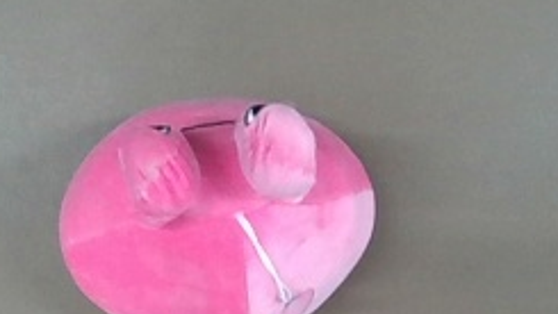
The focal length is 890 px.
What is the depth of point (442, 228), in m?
0.620
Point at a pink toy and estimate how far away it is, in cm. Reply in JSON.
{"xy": [215, 215], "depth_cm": 47.0}
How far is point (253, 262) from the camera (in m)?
0.482
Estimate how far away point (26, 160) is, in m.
0.604
